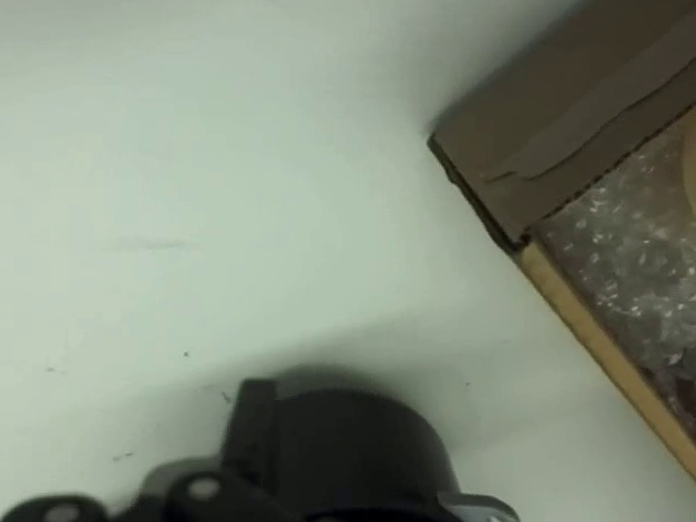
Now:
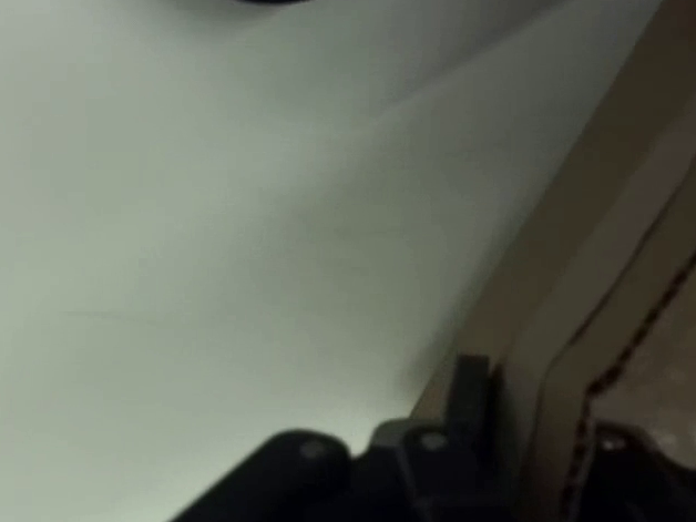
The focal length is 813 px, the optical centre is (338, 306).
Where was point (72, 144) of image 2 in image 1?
out of view
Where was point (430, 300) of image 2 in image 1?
[492, 51]
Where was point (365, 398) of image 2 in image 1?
[418, 113]
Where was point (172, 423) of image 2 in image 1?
[267, 91]
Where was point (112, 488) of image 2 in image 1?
[204, 130]
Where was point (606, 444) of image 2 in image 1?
on the gripper
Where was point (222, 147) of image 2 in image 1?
out of view
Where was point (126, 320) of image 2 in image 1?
out of view
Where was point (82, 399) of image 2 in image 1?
[201, 51]
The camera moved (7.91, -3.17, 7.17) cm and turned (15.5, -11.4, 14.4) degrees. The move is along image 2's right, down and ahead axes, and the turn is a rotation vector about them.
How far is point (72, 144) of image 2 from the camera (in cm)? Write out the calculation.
In image 1: out of view, so can't triangulate
Depth by eye ≈ 23.9 cm
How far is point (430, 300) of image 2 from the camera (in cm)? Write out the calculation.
In image 1: (492, 51)
Lens distortion: small
Corrected for the turn = (492, 51) rotated by (-15.5, 11.4, -14.4) degrees = (612, 220)
Shift in x = 612 − 430 = 182 px
Pixels from centre = 612 − 338 = 274 px
Depth = (focal length × move right − pixels from centre × move ahead) ÷ shift = (813 × 7.91 − 274 × 7.17) ÷ 182 = (6430.83 − 1964.58) ÷ 182 = 4466.25 ÷ 182 = 24.5 cm
